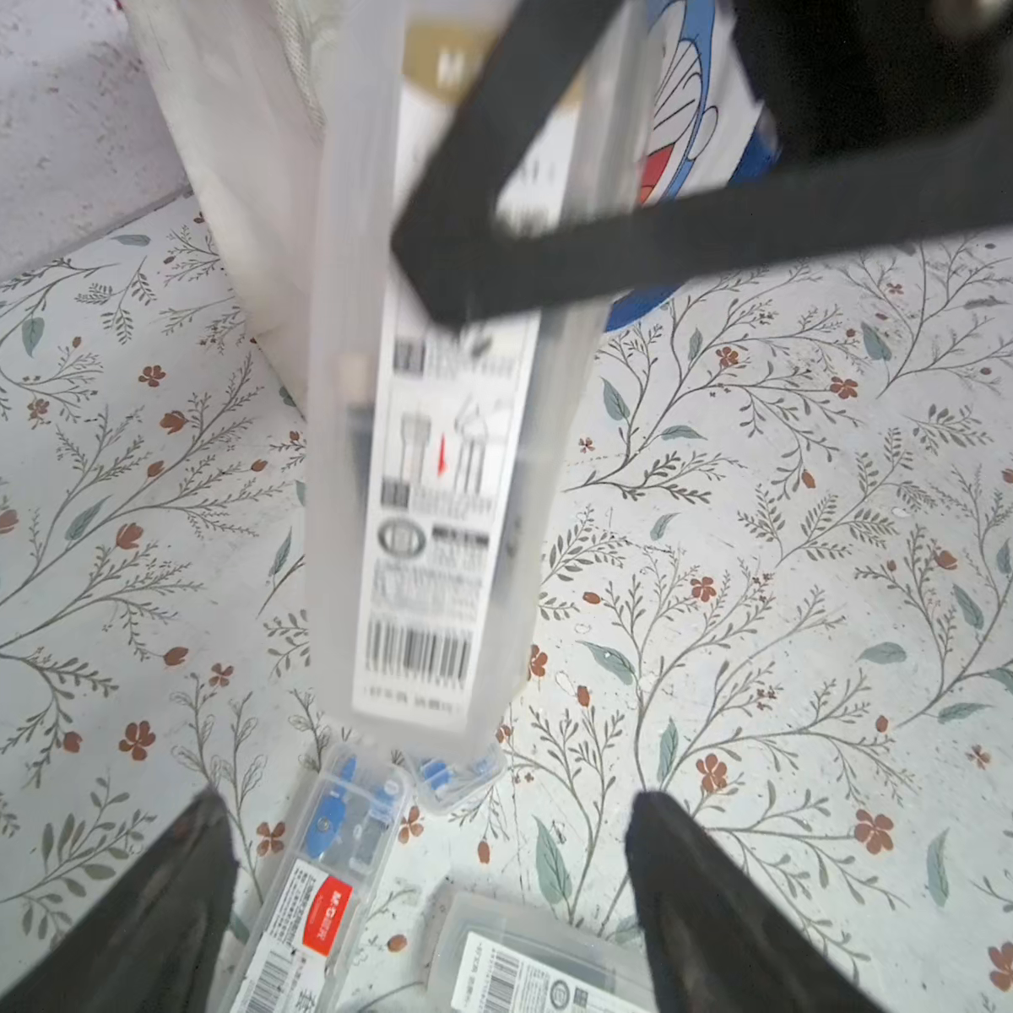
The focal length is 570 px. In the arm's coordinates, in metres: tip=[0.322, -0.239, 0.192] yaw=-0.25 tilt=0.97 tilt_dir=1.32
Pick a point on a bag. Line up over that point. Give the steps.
Bag: at (237, 176)
Going straight down, the gripper lands at: (445, 827)
Error right in the image ≈ -0.099 m
Error up in the image ≈ 0.254 m
Image right, in the arm's axes = (cos(yaw), sin(yaw)) = (cos(-0.25), sin(-0.25)) = (0.969, -0.247)
Image up, in the arm's axes = (-sin(yaw), cos(yaw)) = (0.247, 0.969)
Move = error right × image right + error up × image up = -0.099 × (0.969, -0.247) + 0.254 × (0.247, 0.969) = (-0.033, 0.271) m
Target = tip + move = (0.322, -0.239) + (-0.033, 0.271) = (0.289, 0.032) m
Length of the move = √((-0.033)² + 0.271²) = 0.273 m
Lined up already (within 0.02 m)? 0.273 ≥ 0.02, so no
